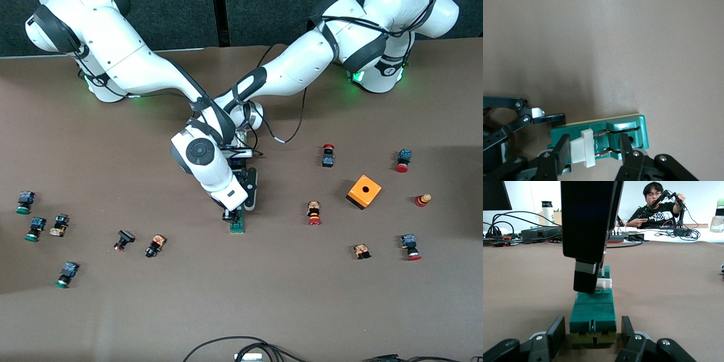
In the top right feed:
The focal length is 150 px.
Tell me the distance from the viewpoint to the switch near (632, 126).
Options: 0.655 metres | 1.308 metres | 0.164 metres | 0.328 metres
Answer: 0.164 metres
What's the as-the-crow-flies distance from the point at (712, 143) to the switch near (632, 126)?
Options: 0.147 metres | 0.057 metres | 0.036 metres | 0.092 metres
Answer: 0.147 metres
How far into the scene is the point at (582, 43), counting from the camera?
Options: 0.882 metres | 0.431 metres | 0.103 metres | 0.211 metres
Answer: 0.211 metres
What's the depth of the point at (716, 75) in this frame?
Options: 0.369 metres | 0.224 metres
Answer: 0.224 metres
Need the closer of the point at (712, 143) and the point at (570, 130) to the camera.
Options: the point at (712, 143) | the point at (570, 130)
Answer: the point at (570, 130)
